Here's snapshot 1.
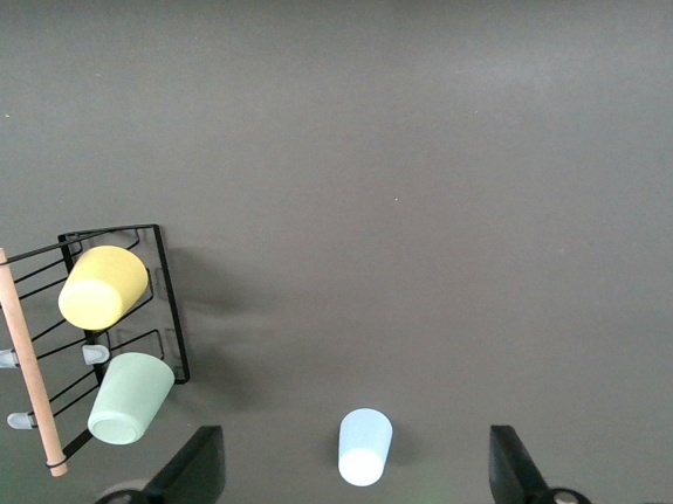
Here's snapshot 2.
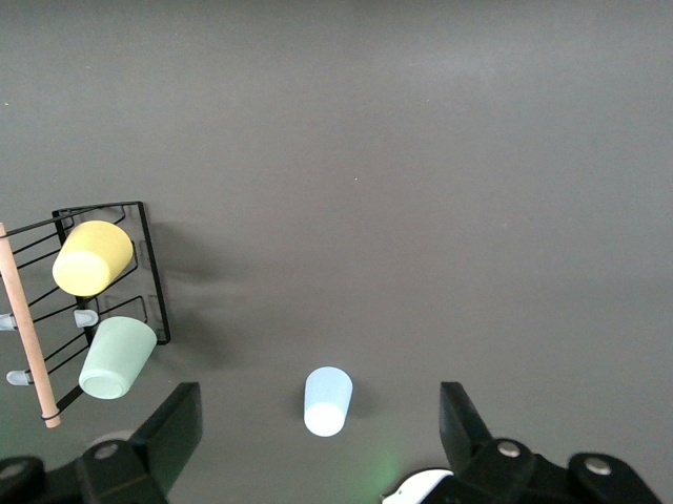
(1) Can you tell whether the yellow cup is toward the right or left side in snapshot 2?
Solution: left
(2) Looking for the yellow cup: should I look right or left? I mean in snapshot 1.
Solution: left
